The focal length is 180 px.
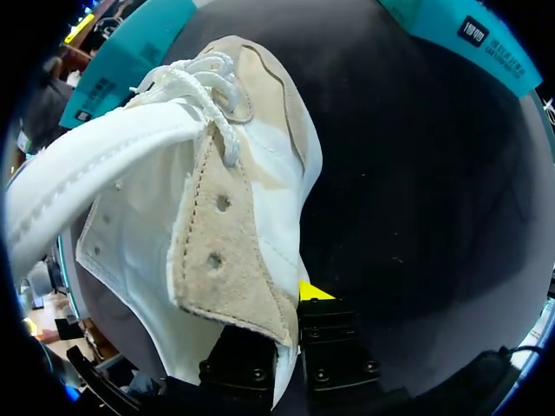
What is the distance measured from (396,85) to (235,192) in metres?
0.185

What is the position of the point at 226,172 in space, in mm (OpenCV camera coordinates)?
(-25, -16, 67)

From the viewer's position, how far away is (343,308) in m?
0.077

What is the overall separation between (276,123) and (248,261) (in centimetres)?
7.0

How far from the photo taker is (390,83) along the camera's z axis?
12.7 centimetres

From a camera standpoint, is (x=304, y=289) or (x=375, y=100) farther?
(x=375, y=100)

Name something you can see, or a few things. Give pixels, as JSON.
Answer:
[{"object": "shoe", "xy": [200, 217]}]

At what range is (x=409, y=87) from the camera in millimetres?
123

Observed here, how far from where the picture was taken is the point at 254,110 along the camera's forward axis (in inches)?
3.25

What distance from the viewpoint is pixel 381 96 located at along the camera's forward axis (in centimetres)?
12.9

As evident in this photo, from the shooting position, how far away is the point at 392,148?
12.8 cm

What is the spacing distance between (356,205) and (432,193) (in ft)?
0.239

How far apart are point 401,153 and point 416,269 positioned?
9.9cm

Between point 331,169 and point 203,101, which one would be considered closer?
point 203,101

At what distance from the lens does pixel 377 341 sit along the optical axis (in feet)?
0.415

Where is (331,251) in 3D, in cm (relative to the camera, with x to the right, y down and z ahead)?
(3.2, 3.0, 13.6)

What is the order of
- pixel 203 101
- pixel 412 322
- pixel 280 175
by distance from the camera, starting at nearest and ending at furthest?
1. pixel 203 101
2. pixel 280 175
3. pixel 412 322

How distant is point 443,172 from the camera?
11.9 centimetres
